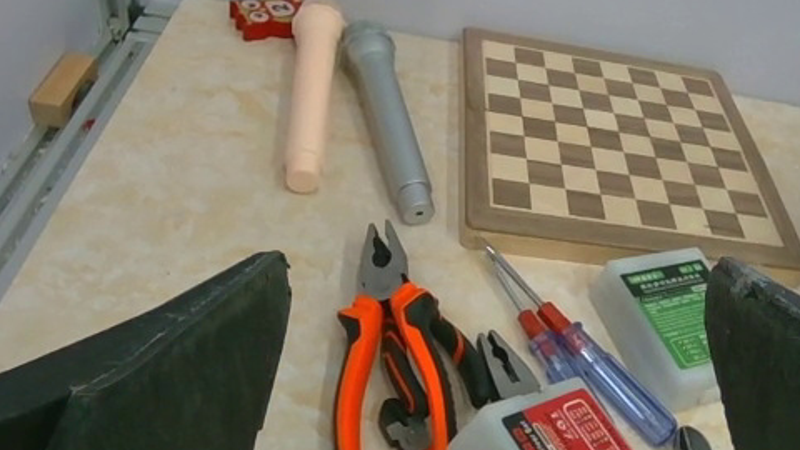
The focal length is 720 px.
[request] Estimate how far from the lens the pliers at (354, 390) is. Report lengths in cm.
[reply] 42.1
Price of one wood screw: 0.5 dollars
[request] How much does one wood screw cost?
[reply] One wood screw costs 0.5 dollars.
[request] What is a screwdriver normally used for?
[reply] A screwdriver is normally used for turning screws to tighten or loosen them.
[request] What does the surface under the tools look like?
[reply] It is a cream or beige surface with a mottled, marble-like pattern.
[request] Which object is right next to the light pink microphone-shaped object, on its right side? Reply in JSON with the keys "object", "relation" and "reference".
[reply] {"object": "grey microphone-shaped object", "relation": "next to", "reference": "light pink microphone-shaped object"}
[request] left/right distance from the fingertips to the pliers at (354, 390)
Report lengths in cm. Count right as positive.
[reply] -8.0
